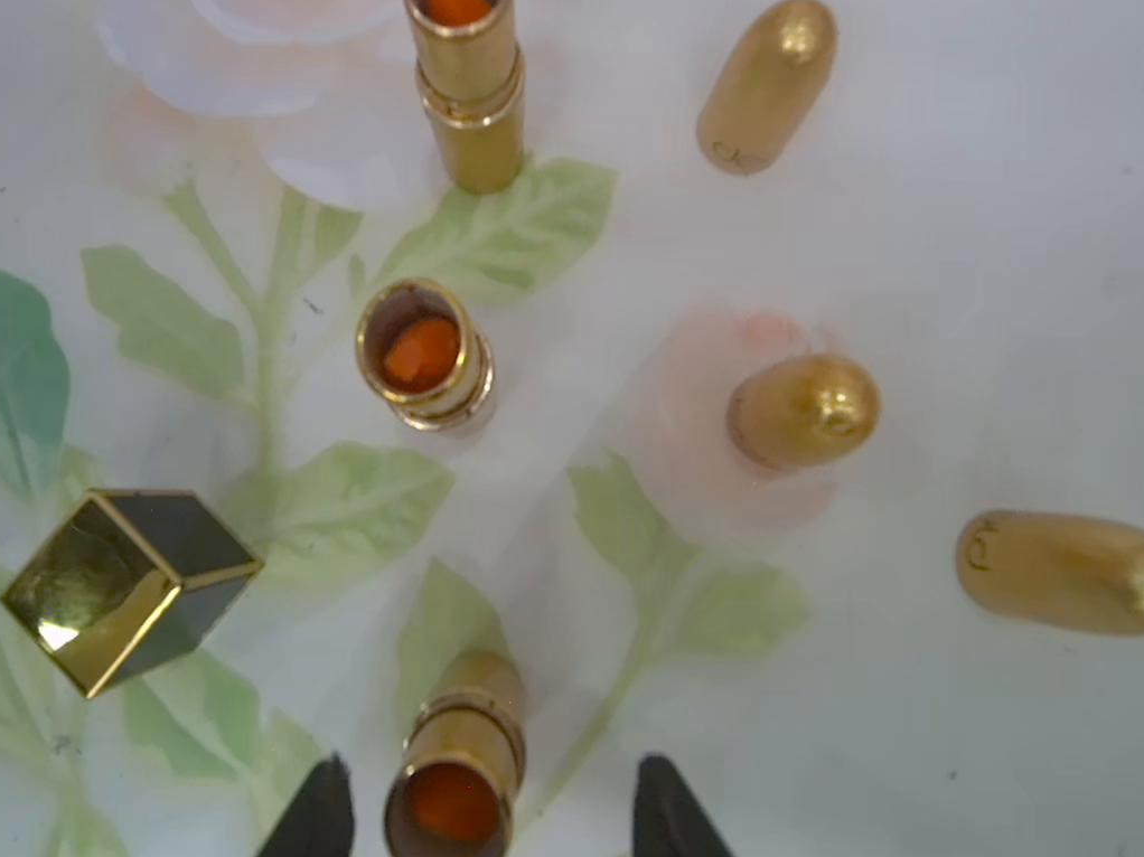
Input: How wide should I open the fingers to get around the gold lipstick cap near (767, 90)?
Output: It's about 1.7 centimetres across.
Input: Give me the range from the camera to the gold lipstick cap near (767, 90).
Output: The camera is 13.8 centimetres from the gold lipstick cap near (767, 90).
